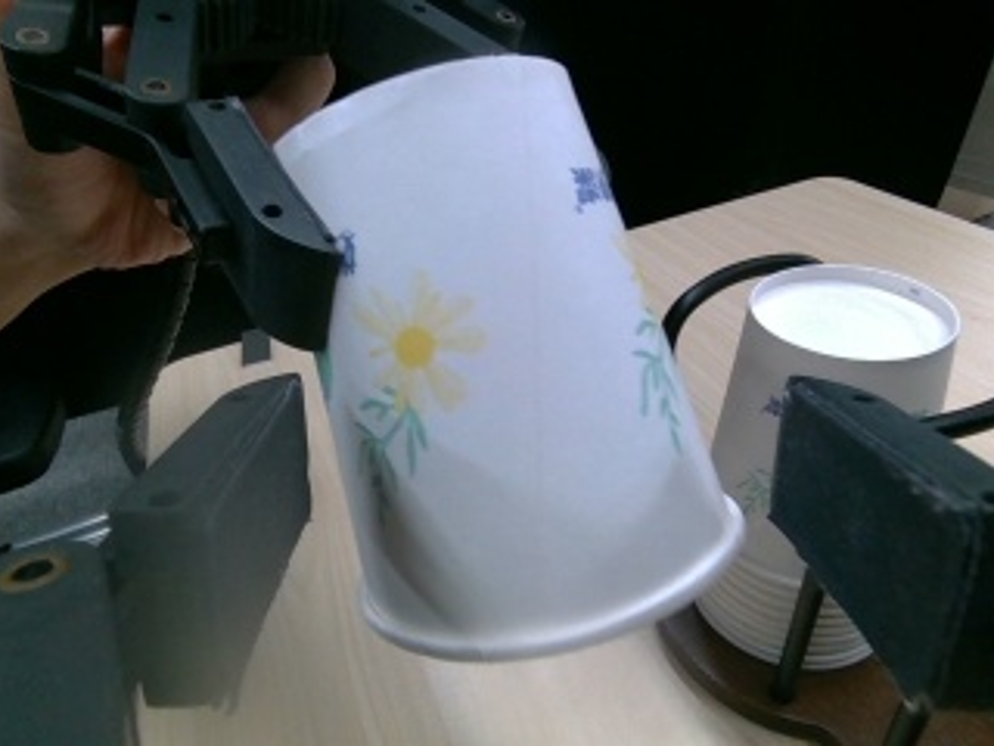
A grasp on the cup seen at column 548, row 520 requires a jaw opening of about 4.6 cm.
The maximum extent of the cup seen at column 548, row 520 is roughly 7.6 cm.
